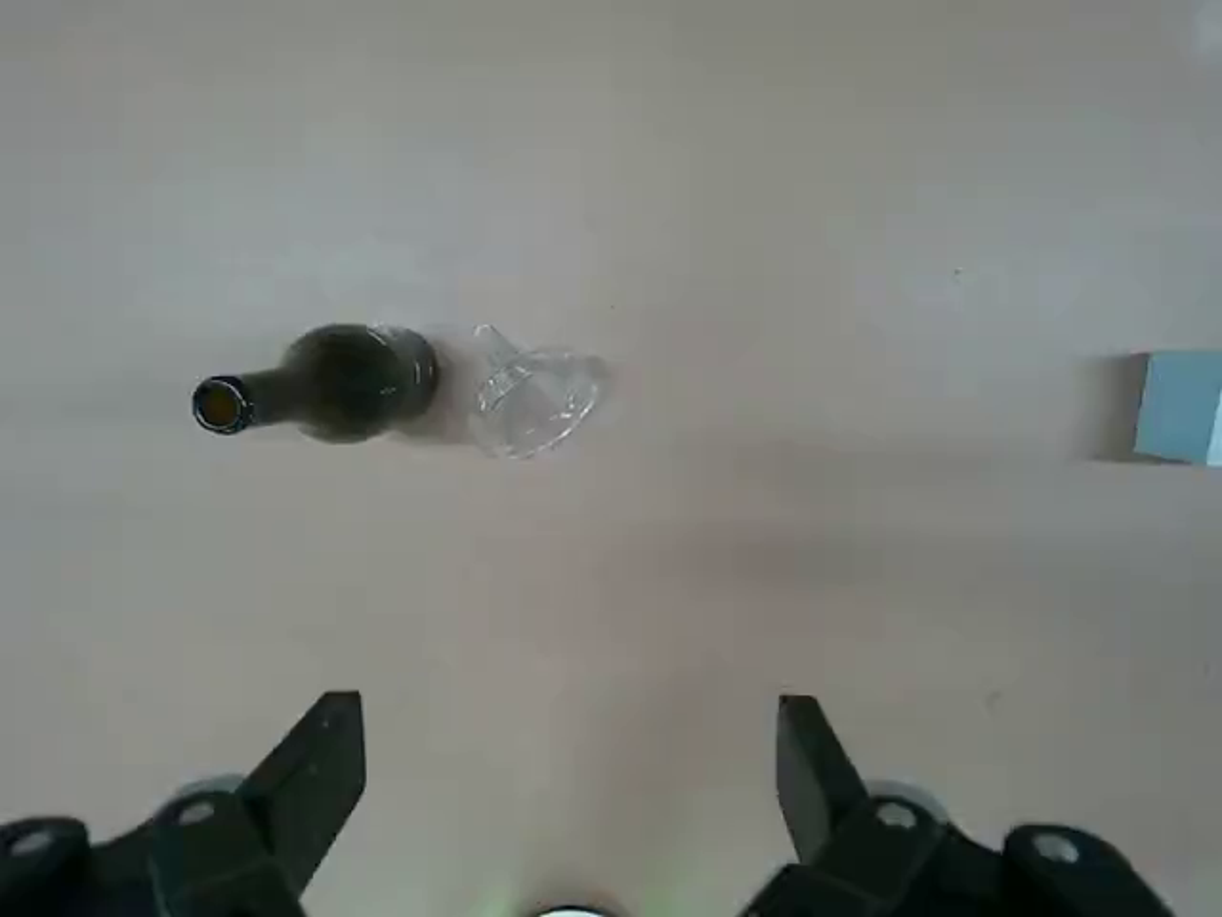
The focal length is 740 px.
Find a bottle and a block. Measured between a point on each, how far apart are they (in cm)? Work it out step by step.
Bottle: at (346, 383), depth ≈ 48.3 cm
Block: at (1180, 400), depth ≈ 61.8 cm
Gap in the image plane ≈ 65.2 cm
Depth gap = 61.8 - 48.3 = 13.5 cm
Total distance = √(gap in the image plane² + depth gap²) = √(65.2² + 13.5²) = 66.6 cm
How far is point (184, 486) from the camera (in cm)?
66.0
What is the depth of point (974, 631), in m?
0.687
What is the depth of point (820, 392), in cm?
65.0
